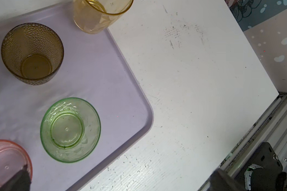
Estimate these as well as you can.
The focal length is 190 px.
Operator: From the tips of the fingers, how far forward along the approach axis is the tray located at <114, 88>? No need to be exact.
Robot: 24 cm.
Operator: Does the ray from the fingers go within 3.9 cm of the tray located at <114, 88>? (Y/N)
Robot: N.
